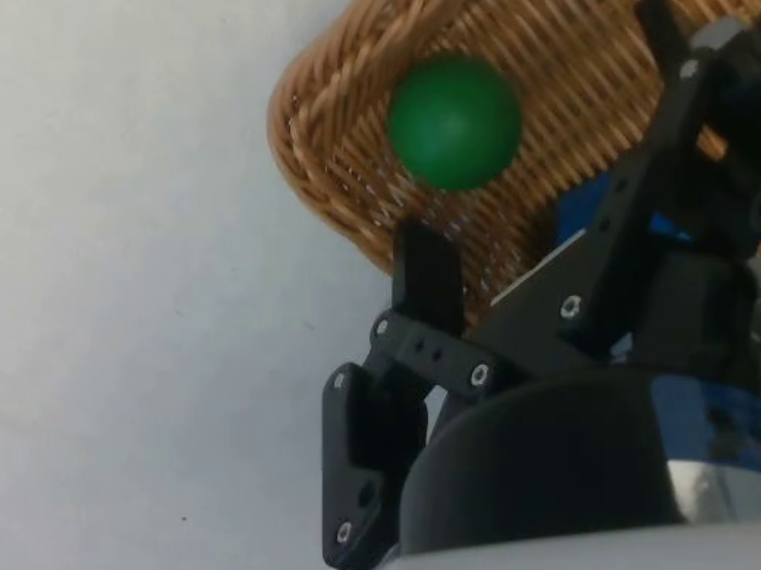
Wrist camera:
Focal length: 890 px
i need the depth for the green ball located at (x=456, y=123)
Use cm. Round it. about 28 centimetres
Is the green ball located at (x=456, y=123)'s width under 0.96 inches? nope
